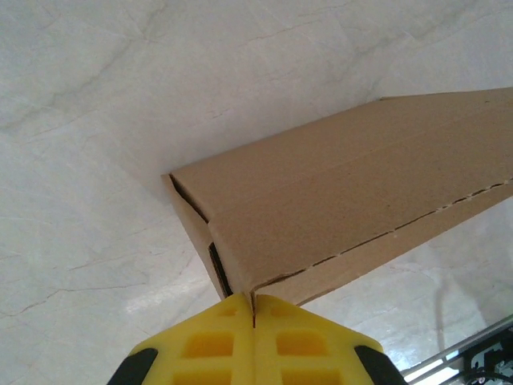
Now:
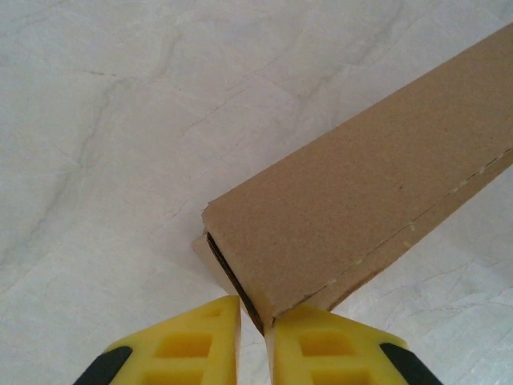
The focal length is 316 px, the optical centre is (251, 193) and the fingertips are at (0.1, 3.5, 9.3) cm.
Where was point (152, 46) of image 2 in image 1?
out of view
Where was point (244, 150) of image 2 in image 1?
[293, 81]
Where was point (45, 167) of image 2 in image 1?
[110, 24]
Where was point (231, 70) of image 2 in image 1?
out of view
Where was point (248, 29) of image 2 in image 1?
out of view
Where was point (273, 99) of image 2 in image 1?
[334, 42]
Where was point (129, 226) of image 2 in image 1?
[173, 112]
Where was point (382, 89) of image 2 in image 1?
[427, 73]
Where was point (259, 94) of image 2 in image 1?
[325, 31]
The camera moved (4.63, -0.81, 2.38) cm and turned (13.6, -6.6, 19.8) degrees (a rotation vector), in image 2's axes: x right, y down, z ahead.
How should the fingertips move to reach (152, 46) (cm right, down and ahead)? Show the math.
Same point in image 1: out of view, so can't triangulate
Depth by eye ≈ 23.6 cm
Right of the camera ≈ -7.5 cm
Down from the camera ≈ -11.1 cm
Offset = (right, down, depth) − fingertips = (-7.5, -11.1, 23.6) − (0.1, 3.5, 9.3) = (-7.6, -14.6, 14.3) cm
Between the fingers? no
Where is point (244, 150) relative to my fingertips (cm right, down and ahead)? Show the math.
Same point in image 1: (293, 81)
Lens distortion: small
With the camera's turn undone = (293, 81) rotated by (-13.6, 6.6, -19.8) degrees = (300, 145)
Shift in x = 300 − 244 = 56 px
Pixels from centre = 300 − 251 = 49 px
Depth = (focal length × move right − pixels from centre × move ahead) ÷ shift = (316 × 4.63 − 49 × 2.38) ÷ 56 = (1463.08 − 116.62) ÷ 56 = 1346.46 ÷ 56 = 24.0 cm
Right of the camera = (x − centre x) × depth ÷ focal length = (244 − 251) × 24.0 ÷ 316 = -0.5 cm
Down from the camera = (y − centre y) × depth ÷ focal length = (150 − 193) × 24.0 ÷ 316 = -3.3 cm
Offset = (right, down, depth) − fingertips = (-0.5, -3.3, 24.0) − (0.1, 3.5, 9.3) = (-0.6, -6.8, 14.7) cm
Between the fingers? no
